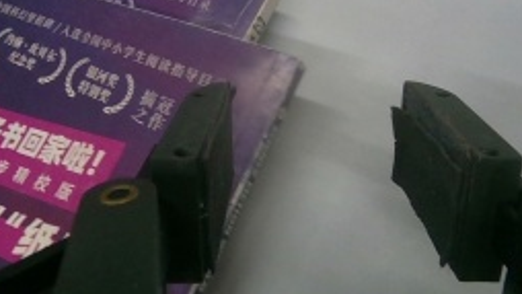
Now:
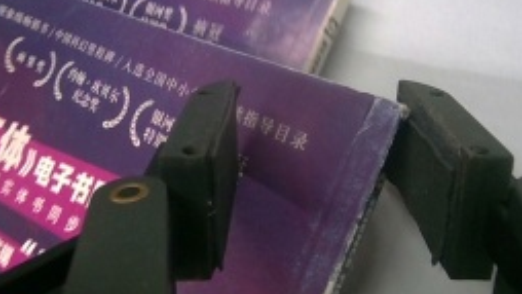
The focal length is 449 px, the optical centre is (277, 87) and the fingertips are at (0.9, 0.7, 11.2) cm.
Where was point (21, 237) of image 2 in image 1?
out of view
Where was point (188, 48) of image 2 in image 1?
[122, 14]
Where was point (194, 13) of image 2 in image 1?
[141, 3]
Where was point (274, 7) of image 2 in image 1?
[213, 4]
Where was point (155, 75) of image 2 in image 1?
[91, 37]
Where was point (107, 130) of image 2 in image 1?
[43, 85]
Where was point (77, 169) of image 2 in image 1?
[8, 120]
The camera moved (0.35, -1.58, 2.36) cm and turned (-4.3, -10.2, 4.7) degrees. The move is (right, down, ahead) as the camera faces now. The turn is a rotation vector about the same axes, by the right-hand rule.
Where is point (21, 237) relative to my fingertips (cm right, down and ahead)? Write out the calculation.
Same point in image 1: out of view, so can't triangulate
Depth by eye ≈ 13.9 cm
Right of the camera = (x − centre x) × depth / focal length = (21 − 277) × 13.9 / 449 = -7.9 cm
Down from the camera = (y − centre y) × depth / focal length = (237 − 87) × 13.9 / 449 = 4.6 cm
Offset = (right, down, depth) − fingertips = (-7.9, 4.6, 13.9) − (0.9, 0.7, 11.2) = (-8.8, 3.9, 2.7) cm
If I closed now, would that point be between the fingertips? no
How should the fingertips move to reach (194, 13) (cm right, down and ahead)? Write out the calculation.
Same point in image 1: (141, 3)
Lens distortion: small
Corrected for the turn = (141, 3) rotated by (4.3, 10.2, -4.7) degrees = (216, -21)
Disparity in y = -21 − 13 = -34 px
Pixels from centre = -21 − 87 = -108 px
Depth = (focal length × move down − pixels from centre × move ahead) / disparity = (449 × (-1.58) − (-108) × 2.36) / (-34) = (-709.42 − (-254.88)) / (-34) = -454.54 / (-34) = 13.4 cm
Right of the camera = (x − centre x) × depth / focal length = (194 − 277) × 13.4 / 449 = -2.5 cm
Down from the camera = (y − centre y) × depth / focal length = (13 − 87) × 13.4 / 449 = -2.2 cm
Offset = (right, down, depth) − fingertips = (-2.5, -2.2, 13.4) − (0.9, 0.7, 11.2) = (-3.4, -2.9, 2.2) cm
If I closed now, would that point be between the fingertips? no
